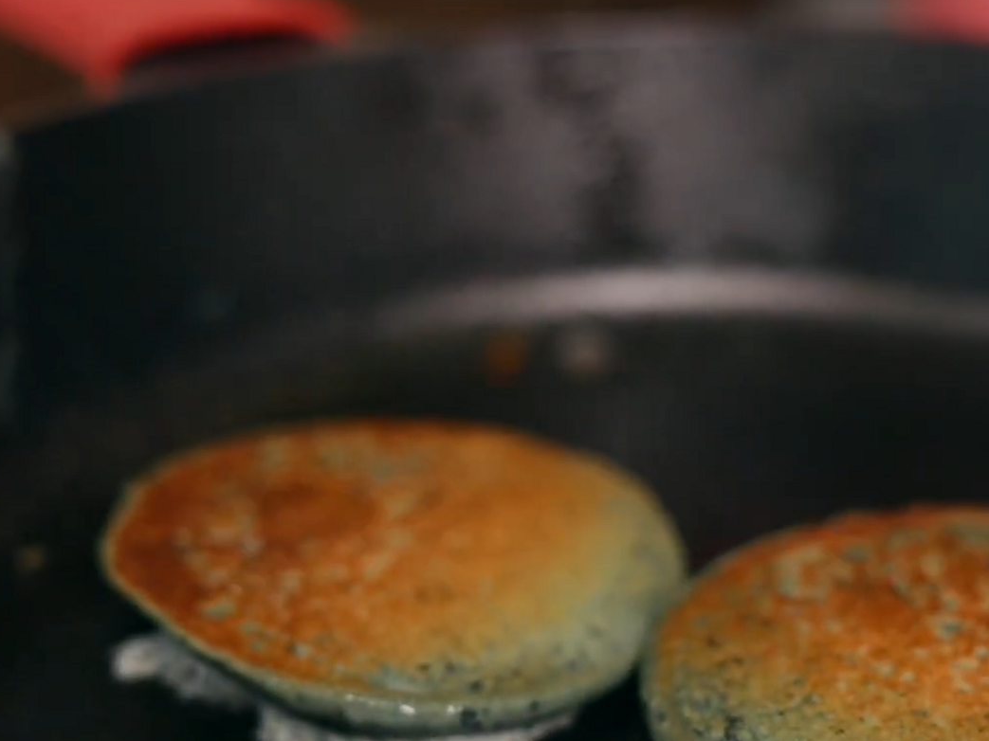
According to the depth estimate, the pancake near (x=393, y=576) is 370 millimetres from the camera.
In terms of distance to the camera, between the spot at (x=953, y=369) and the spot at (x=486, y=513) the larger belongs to the spot at (x=953, y=369).
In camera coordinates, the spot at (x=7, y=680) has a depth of 373 millimetres.
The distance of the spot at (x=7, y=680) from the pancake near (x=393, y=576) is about 65 millimetres.
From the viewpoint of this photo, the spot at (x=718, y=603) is 370 millimetres away.
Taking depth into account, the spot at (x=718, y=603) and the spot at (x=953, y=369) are 120 millimetres apart.
